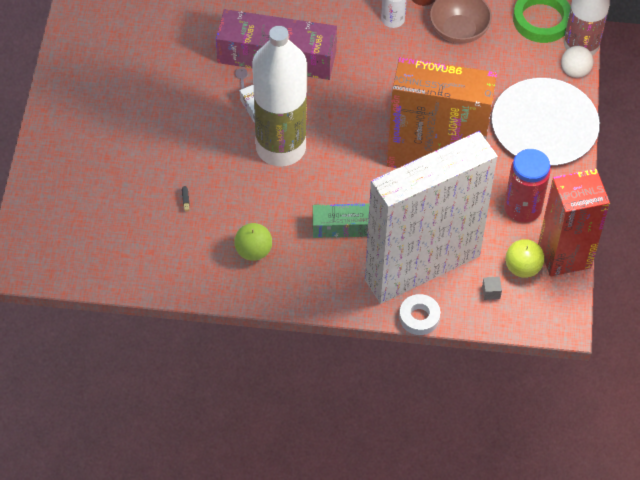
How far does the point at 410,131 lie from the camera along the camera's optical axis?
9.245 ft

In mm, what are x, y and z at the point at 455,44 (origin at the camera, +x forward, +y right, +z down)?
(3063, 247, -356)

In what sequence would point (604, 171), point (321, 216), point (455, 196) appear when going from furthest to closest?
point (604, 171) > point (321, 216) > point (455, 196)

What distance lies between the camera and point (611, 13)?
424.5 centimetres

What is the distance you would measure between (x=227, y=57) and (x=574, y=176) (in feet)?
2.309

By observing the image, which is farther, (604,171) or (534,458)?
(604,171)

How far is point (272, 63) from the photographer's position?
106.41 inches

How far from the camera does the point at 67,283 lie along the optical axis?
2.790 metres

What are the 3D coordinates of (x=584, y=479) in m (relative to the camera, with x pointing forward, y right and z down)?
(3.610, 0.568, 0.514)

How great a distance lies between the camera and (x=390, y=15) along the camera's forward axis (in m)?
3.053

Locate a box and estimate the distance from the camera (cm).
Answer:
[436, 108], 275.1 cm

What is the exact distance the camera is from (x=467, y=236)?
2.739 meters

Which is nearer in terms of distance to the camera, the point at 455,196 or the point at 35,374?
the point at 455,196

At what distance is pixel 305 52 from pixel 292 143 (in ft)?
0.628

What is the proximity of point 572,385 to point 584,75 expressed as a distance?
0.957m

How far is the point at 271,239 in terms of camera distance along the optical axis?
279.6 centimetres

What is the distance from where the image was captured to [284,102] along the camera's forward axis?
276.1cm

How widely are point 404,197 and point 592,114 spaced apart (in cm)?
57.7
